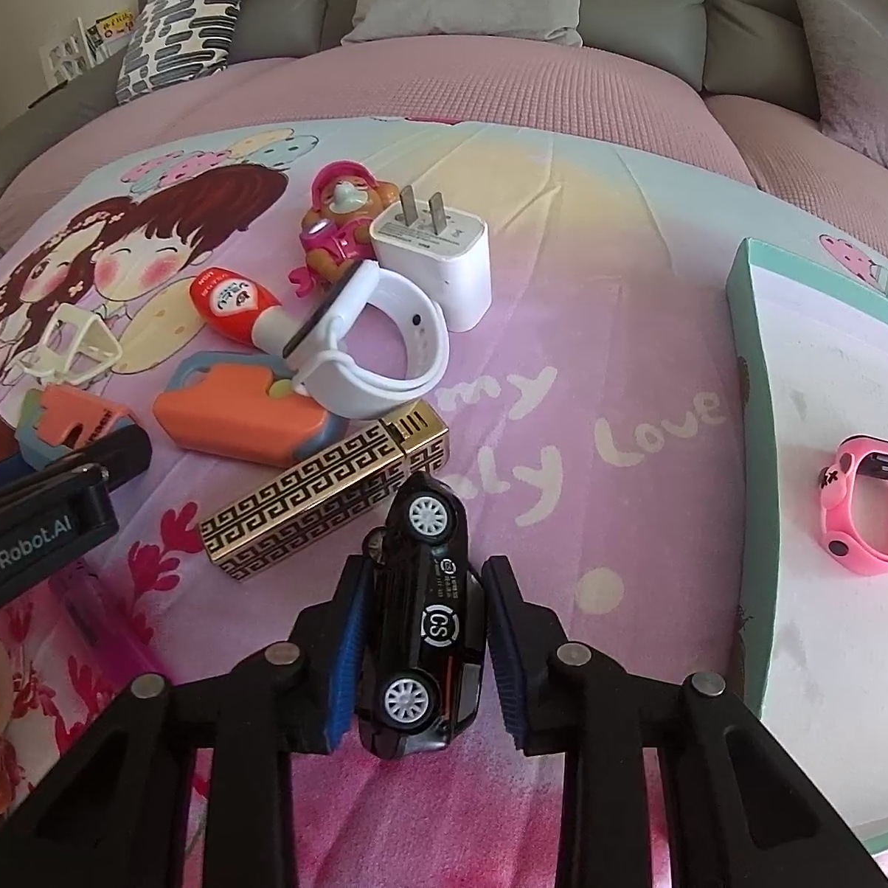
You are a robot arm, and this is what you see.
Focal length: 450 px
**Question:** quick one: does the black toy car move right or left to get to the teal-rimmed white tray at (x=745, y=409)?
**Answer:** Right.

**Question:** With the gripper camera view in mind, would the gold patterned lighter be wider than 40mm?
**Answer:** No.

**Question:** To get to the gold patterned lighter in this view, which way must the teal-rimmed white tray at (x=745, y=409) slide, left or right?
**Answer:** Left.

**Question:** Answer down or up: on screen, which way is the teal-rimmed white tray at (x=745, y=409) from the black toy car?
**Answer:** Up.

